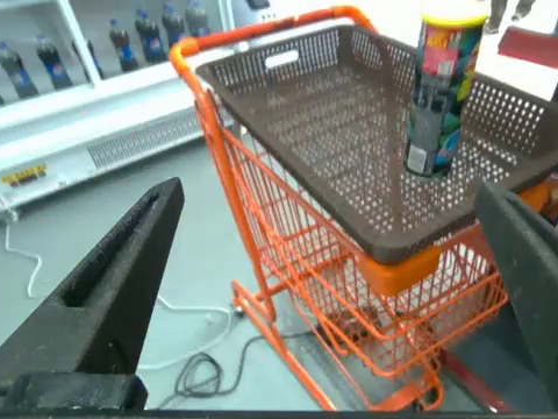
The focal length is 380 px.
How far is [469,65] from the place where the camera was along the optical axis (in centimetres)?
40.9

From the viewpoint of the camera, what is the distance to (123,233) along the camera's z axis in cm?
10.2

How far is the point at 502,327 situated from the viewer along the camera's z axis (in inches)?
37.49

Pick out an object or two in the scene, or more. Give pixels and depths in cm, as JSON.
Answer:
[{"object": "can", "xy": [437, 94], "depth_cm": 44.1}]

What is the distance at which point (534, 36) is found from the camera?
0.549 metres

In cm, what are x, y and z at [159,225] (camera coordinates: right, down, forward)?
(-3.2, 0.4, 10.5)

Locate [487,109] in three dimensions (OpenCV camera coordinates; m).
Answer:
(0.310, -0.148, 0.553)

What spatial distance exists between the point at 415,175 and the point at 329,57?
0.337 m

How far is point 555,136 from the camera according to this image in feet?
1.572

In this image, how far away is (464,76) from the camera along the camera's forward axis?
0.419m

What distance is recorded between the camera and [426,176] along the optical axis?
0.508 m

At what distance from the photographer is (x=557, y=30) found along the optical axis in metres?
0.537
